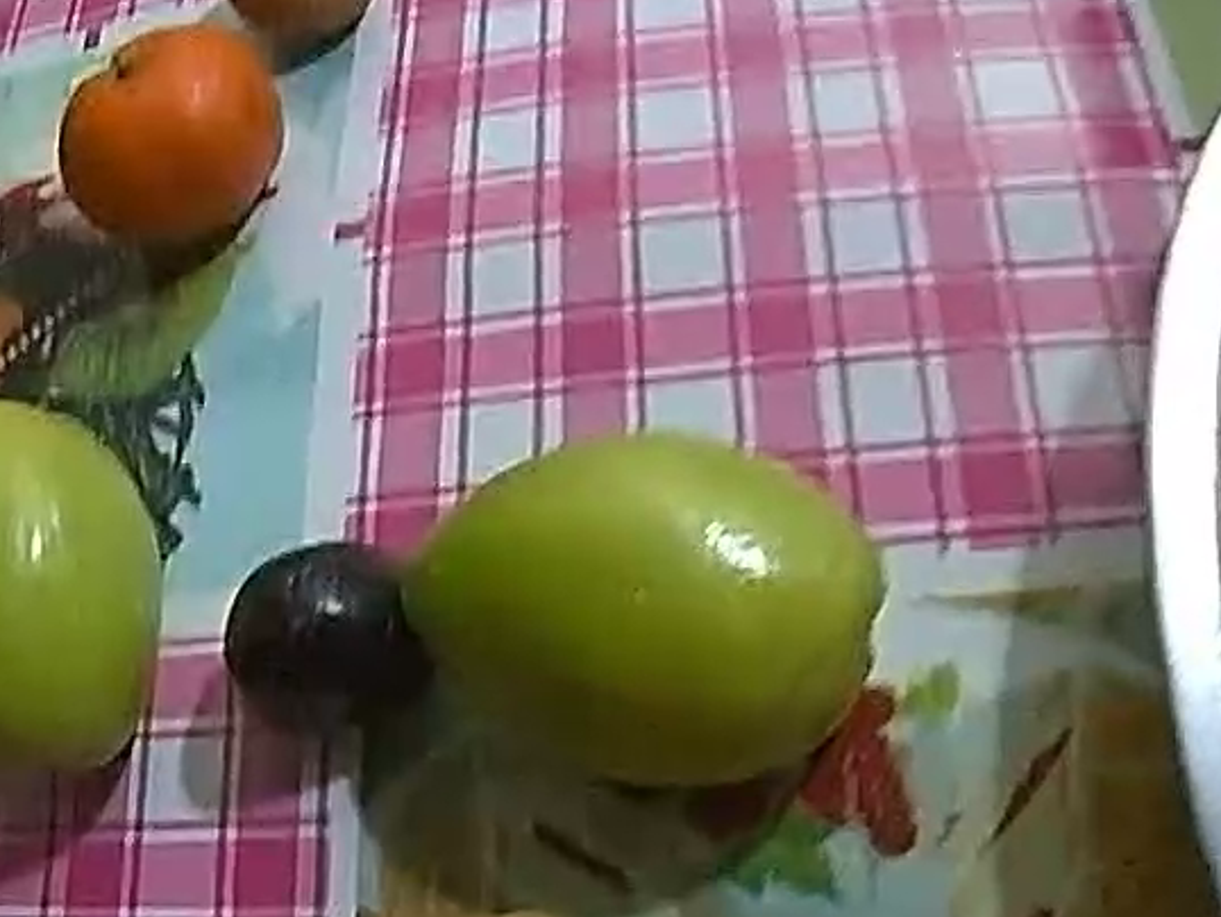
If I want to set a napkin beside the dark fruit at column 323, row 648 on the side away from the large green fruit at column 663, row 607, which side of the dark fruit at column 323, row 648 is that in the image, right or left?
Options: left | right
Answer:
left
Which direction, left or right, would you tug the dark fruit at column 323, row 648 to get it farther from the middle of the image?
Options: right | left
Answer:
left
